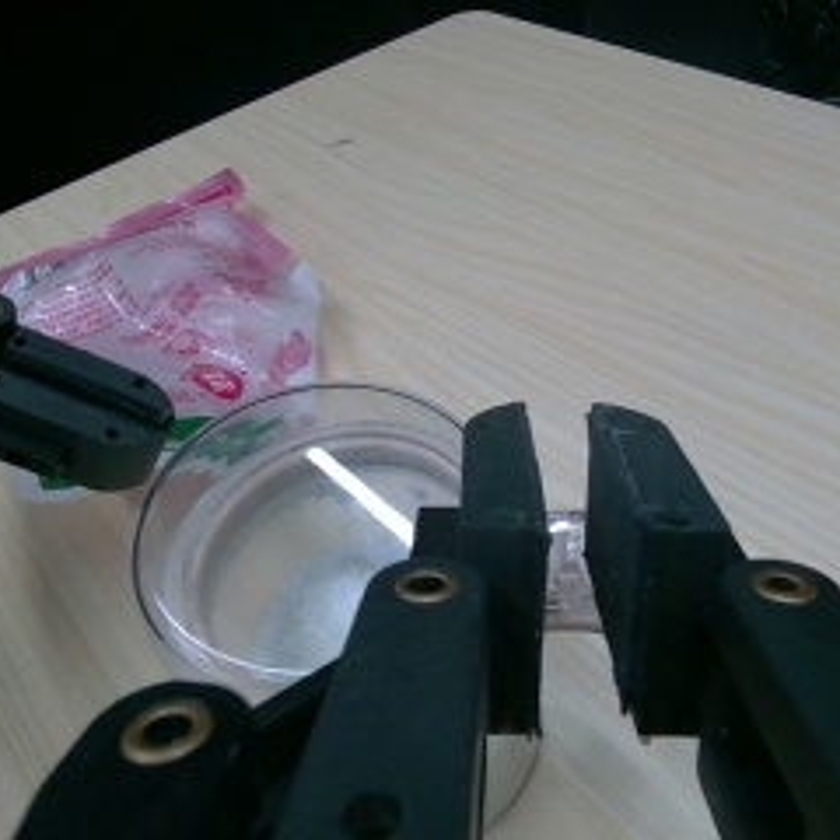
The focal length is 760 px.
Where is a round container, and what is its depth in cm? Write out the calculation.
Location: (285, 498)
Opposite edges: (171, 660), (383, 391)
Size in pixels = √((383 − 171)² + (660 − 391)²) = 342 px
True size ≈ 7.9 cm
Depth = focal length × true size ÷ size in pixels = 760 × 7.9 ÷ 342 = 17.6 cm
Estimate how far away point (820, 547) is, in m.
0.259
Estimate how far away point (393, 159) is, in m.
0.476
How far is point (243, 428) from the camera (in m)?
0.188
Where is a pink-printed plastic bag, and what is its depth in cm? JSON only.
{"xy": [180, 292], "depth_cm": 32.4}
